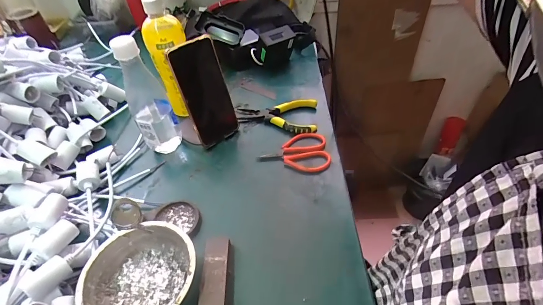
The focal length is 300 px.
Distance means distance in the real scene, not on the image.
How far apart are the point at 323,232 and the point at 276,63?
381mm

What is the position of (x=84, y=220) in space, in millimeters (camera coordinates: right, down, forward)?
(-251, 91, 404)

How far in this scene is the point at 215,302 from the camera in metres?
0.328

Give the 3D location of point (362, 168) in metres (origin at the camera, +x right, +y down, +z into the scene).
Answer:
(0.354, 0.063, 1.165)

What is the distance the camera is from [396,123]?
3.393 ft

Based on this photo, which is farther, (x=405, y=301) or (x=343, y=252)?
(x=343, y=252)

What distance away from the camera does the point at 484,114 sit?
0.964 metres

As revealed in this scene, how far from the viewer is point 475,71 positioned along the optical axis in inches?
34.41

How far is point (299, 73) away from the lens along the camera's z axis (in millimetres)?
627

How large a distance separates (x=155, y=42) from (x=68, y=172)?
247 mm

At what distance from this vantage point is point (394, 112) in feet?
3.293

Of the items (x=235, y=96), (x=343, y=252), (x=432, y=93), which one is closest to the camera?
(x=343, y=252)

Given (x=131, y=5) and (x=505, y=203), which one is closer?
(x=505, y=203)

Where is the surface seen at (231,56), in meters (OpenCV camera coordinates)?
(-0.084, -0.202, 0.629)

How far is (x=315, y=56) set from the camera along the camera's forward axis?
0.655m

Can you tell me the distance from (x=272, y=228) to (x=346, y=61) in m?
0.581

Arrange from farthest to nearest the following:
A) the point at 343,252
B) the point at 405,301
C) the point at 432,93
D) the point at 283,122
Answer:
1. the point at 432,93
2. the point at 283,122
3. the point at 343,252
4. the point at 405,301

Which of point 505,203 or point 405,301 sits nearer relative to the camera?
point 505,203

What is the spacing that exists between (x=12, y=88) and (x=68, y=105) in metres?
0.083

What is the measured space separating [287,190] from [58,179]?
0.344m

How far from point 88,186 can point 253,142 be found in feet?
0.839

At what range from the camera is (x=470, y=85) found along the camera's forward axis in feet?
2.986

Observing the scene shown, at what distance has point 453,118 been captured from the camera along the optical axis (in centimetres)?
100.3
